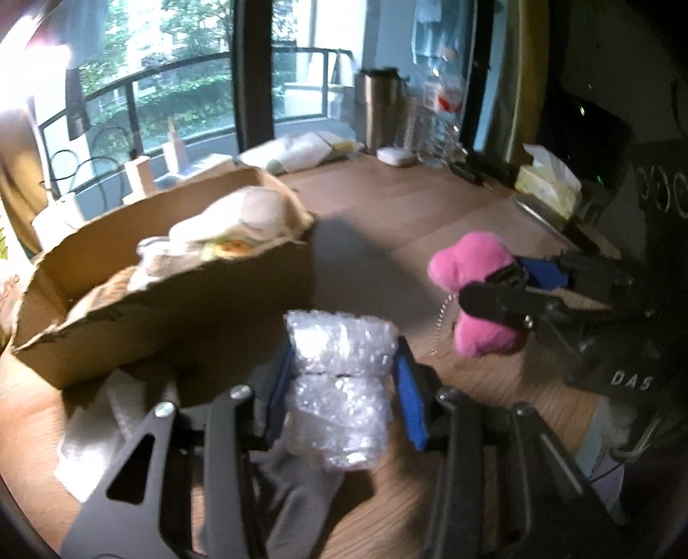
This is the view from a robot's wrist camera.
the cardboard box near (172, 297) distance to camera	0.13 m
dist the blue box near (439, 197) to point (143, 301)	Not in frame
